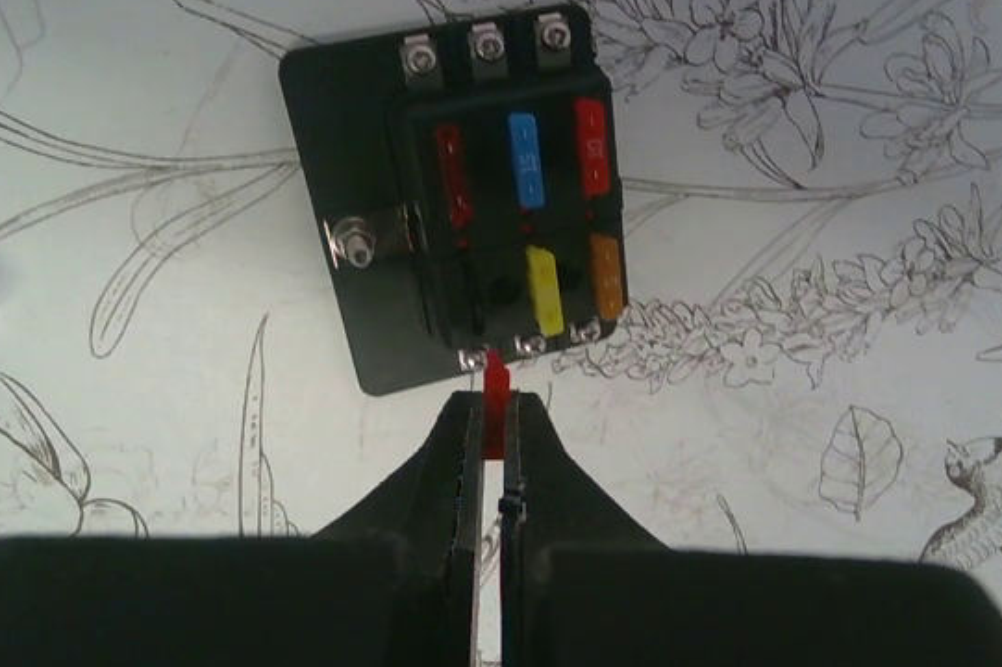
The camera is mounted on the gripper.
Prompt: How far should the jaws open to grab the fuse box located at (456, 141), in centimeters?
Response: 6.9 centimeters.

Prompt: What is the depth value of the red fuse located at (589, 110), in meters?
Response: 0.149 meters.

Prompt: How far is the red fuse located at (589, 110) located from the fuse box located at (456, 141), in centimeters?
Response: 2.8 centimeters.

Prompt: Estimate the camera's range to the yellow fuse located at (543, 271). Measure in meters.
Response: 0.160 meters.

